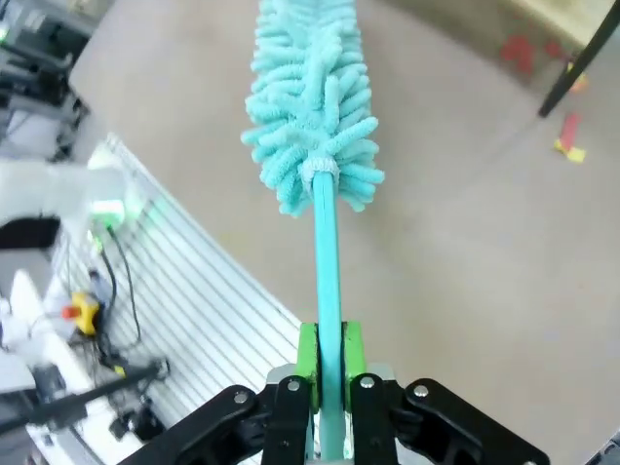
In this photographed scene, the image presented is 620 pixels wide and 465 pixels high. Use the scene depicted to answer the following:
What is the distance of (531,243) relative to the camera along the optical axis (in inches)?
12.97

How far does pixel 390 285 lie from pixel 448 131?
187 millimetres

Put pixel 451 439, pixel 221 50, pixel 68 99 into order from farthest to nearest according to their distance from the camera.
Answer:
pixel 68 99 → pixel 221 50 → pixel 451 439

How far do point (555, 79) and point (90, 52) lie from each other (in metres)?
0.94

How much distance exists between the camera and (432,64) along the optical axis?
1.234 feet

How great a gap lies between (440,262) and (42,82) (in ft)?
7.58

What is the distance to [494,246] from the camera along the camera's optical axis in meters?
0.35

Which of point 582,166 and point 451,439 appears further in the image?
point 582,166

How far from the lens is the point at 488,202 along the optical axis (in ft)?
1.15

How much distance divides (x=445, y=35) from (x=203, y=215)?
41.4 centimetres

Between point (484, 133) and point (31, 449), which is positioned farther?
point (31, 449)

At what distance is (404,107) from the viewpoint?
391 millimetres

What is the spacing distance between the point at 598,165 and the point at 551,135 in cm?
6.6

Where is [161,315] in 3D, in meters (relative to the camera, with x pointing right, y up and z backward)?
(-0.317, -0.176, -0.700)

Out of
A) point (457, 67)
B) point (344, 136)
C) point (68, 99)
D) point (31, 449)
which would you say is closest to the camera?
point (344, 136)

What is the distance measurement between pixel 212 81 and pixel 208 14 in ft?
0.48

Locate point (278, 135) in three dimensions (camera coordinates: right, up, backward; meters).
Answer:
(-0.015, 0.045, -0.162)

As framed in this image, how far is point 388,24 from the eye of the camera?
39.8 cm

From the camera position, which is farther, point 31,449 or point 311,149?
point 31,449

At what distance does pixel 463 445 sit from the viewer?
78mm

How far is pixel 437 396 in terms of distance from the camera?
0.305 feet

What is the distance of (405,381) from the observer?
387 mm

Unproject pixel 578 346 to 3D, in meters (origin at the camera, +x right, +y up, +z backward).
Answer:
(0.299, -0.123, -0.299)
